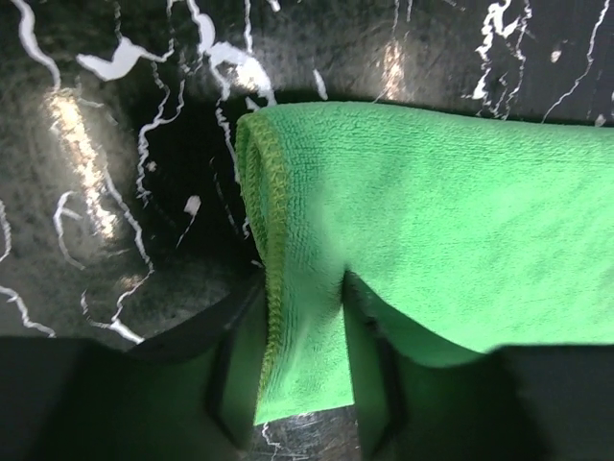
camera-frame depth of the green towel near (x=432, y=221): 5.8 inches
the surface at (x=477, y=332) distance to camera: 7.5 inches
